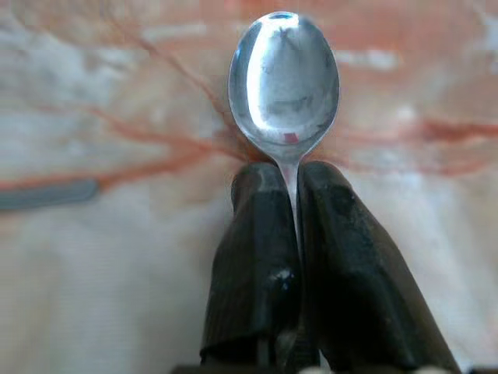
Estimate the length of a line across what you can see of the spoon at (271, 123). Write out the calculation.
Real size ≈ 3.8 cm
Edges: (233, 113), (322, 137)
Apparent size = √((322 - 233)² + (137 - 113)²) = 92 px
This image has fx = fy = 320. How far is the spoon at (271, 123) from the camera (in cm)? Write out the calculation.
Distance = focal length · real size / apparent size = 320 · 3.8 / 92 = 13.2 cm
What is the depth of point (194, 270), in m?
0.104
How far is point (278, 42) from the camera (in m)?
0.127
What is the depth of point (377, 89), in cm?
13.9
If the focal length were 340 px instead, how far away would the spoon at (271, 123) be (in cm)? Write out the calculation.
Distance = focal length · real size / apparent size = 340 · 3.8 / 92 = 14.0 cm
